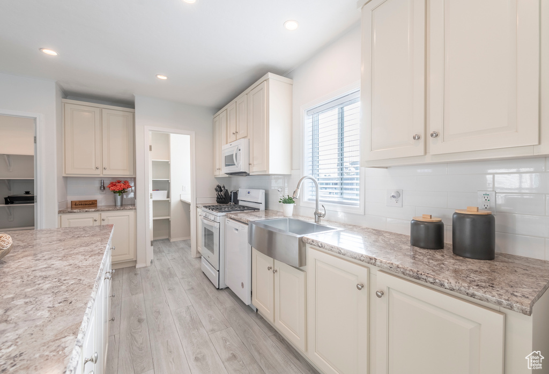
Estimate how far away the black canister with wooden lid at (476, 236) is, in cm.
103.9
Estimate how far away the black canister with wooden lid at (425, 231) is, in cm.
121.8
